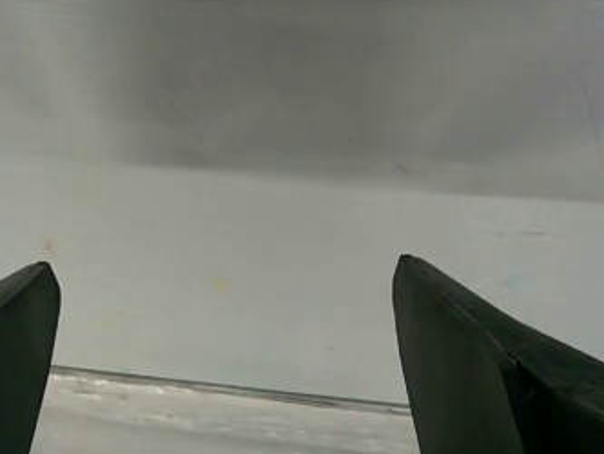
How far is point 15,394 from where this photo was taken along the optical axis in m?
0.120

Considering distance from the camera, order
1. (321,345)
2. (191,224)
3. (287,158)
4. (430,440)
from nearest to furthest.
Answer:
(430,440) → (287,158) → (191,224) → (321,345)

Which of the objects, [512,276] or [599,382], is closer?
[599,382]

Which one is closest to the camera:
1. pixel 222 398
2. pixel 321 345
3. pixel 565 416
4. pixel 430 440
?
pixel 565 416

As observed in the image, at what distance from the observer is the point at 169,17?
0.127 meters

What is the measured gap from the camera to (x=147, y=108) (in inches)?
6.01

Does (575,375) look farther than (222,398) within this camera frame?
No

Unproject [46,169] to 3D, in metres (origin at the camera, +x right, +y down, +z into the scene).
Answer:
(-0.066, -0.015, 0.180)

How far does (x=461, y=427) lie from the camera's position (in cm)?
10.7

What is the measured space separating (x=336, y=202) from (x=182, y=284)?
0.079 m

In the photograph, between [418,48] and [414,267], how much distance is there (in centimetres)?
4.1

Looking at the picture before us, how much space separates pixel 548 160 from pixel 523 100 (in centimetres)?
2.2

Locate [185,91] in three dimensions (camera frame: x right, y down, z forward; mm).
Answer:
(-24, -28, 146)

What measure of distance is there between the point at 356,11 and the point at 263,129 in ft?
0.135

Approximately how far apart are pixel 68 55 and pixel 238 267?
99 millimetres

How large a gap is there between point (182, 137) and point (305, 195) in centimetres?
3.6

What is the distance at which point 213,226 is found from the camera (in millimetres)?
199

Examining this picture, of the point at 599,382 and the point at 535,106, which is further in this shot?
the point at 535,106

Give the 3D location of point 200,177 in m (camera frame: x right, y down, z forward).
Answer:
(-0.025, -0.012, 0.176)

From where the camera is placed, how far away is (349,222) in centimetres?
19.1

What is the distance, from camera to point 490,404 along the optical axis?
0.309ft

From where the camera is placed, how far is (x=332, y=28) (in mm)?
127

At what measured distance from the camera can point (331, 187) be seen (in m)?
0.175
